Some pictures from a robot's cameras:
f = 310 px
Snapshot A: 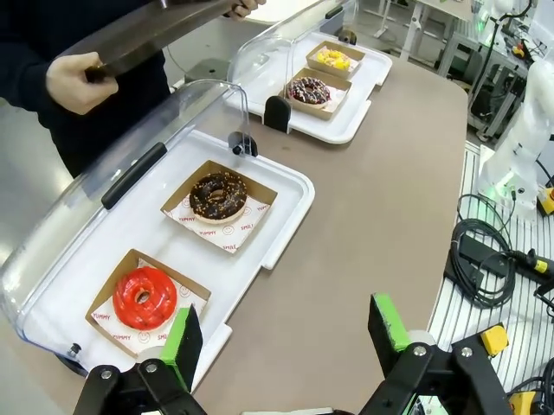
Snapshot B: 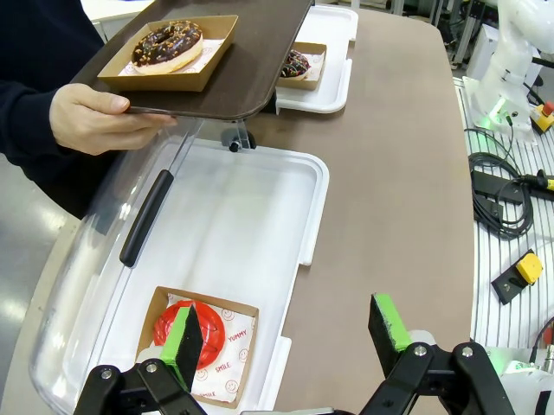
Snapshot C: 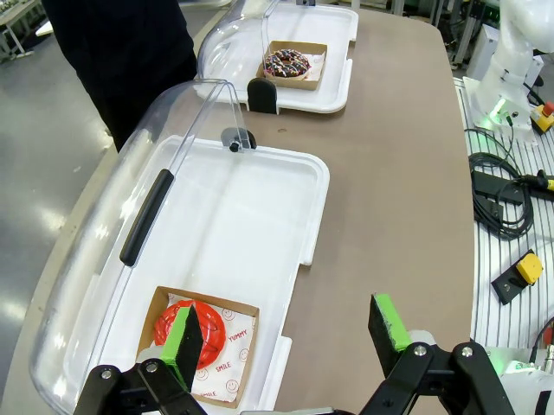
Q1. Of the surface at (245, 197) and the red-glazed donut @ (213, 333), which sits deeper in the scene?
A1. The surface at (245, 197)

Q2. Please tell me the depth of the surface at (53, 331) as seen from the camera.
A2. Approx. 0.236 meters

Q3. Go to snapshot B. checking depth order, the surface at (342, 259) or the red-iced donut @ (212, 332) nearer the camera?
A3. The red-iced donut @ (212, 332)

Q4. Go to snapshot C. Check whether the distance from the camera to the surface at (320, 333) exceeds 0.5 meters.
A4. Nope

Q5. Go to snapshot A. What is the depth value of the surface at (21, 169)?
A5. Approx. 1.640 meters

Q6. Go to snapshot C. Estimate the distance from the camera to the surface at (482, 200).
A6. Approx. 0.610 meters

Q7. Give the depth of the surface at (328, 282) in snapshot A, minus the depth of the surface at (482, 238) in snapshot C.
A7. -0.128 meters

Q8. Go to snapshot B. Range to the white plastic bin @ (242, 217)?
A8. Approx. 0.467 meters

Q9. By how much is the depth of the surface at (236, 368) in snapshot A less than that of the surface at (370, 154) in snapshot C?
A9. 0.140 meters

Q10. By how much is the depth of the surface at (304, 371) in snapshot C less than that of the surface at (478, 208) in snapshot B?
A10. 0.235 meters

